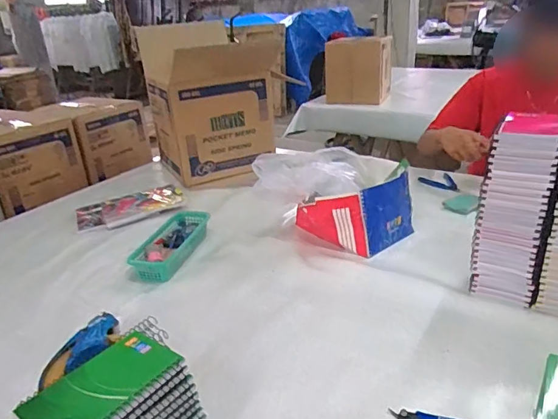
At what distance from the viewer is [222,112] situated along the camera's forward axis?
1.177 meters

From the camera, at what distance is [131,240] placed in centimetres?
97.0

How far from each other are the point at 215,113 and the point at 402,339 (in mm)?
760

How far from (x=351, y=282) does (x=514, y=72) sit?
2.493 feet

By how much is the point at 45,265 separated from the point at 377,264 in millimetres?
646

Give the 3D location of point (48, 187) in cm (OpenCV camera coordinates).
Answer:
(-64.1, -6.0, 126.1)

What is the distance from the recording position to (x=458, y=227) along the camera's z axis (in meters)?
0.934

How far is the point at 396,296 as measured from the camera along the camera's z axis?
0.752m

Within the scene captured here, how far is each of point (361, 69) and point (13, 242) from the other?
150.4 centimetres

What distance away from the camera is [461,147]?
3.524ft

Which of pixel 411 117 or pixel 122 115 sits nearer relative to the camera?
pixel 122 115

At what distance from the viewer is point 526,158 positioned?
632mm

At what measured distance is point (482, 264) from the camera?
72.3 centimetres

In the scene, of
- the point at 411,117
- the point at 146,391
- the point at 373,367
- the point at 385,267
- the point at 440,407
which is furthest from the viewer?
the point at 411,117

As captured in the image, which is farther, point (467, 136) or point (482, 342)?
point (467, 136)

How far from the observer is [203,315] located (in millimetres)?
722

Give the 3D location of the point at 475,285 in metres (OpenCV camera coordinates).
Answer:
(0.322, 0.124, 0.745)

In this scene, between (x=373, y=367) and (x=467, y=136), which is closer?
(x=373, y=367)

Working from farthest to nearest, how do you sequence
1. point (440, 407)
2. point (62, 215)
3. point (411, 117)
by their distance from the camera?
point (411, 117) → point (62, 215) → point (440, 407)

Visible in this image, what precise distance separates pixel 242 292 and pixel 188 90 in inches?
22.62

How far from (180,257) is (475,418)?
56.1cm

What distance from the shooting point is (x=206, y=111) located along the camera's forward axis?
1163 millimetres

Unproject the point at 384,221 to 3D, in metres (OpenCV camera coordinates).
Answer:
(0.203, 0.024, 0.871)
